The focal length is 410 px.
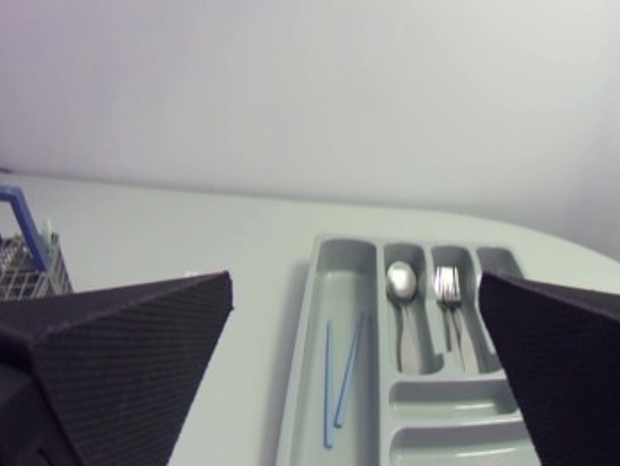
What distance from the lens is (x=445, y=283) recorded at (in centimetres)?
52.8

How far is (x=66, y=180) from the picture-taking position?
83.1cm

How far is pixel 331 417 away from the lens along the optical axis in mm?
366

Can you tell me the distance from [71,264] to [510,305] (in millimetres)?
648

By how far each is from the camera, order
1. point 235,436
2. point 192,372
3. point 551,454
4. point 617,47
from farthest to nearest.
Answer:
point 617,47 → point 235,436 → point 192,372 → point 551,454

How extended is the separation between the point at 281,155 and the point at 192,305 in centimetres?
69.1

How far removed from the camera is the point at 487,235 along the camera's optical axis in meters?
0.67

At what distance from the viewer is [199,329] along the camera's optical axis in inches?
3.42

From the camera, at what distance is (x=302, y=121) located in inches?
28.22

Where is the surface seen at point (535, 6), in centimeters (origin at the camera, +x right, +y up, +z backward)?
(39.4, 39.5, -54.9)

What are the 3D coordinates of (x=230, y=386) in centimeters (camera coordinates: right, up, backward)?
(-8.7, -16.4, -40.4)

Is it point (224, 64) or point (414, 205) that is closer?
point (224, 64)

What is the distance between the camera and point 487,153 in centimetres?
70.4

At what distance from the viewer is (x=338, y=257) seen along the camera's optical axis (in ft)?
1.86

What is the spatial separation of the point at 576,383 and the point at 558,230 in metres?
0.87

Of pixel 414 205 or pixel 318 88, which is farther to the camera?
pixel 414 205

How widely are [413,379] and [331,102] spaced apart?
0.50 metres
